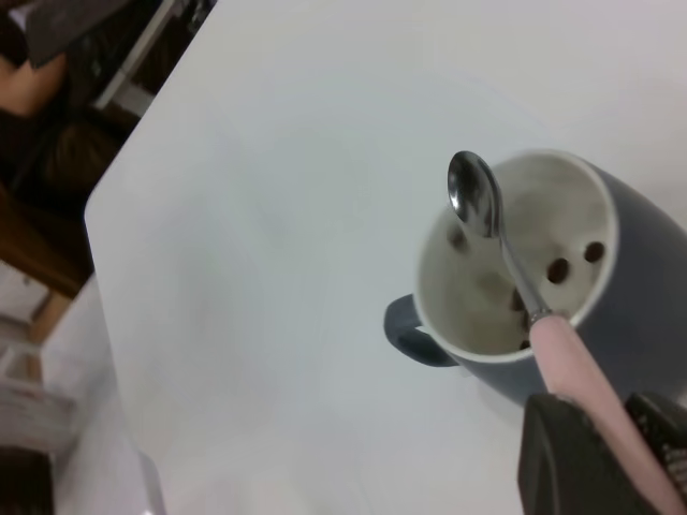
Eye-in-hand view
* **the surface at 346,456 or the surface at 19,186 nearer camera:** the surface at 346,456
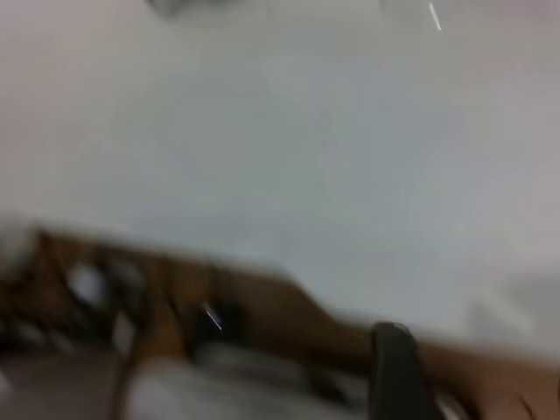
* **the surface at 437,208 or the surface at 49,152 nearer camera:** the surface at 437,208
